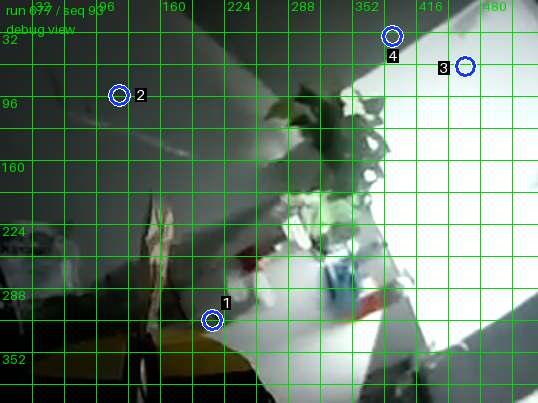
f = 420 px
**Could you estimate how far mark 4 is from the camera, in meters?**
2.53 m

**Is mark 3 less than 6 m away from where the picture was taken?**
yep

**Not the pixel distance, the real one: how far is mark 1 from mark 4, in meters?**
2.63 m

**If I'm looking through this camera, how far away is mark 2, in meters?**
0.53 m

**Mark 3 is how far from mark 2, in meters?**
2.54 m

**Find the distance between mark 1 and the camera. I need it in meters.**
0.32 m

